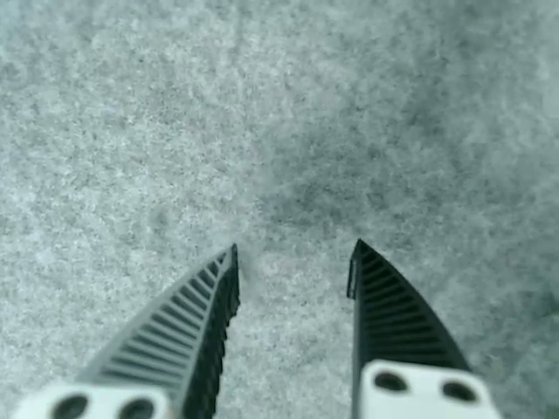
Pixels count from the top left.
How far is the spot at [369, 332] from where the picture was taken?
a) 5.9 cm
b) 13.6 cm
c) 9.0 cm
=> c) 9.0 cm
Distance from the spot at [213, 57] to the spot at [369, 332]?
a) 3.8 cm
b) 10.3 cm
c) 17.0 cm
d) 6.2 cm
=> b) 10.3 cm
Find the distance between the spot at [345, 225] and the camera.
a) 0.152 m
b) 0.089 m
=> a) 0.152 m
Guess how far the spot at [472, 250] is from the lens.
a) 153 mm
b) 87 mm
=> a) 153 mm
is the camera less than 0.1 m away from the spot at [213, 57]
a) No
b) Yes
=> a) No
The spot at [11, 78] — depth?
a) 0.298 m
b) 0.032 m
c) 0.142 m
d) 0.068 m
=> c) 0.142 m
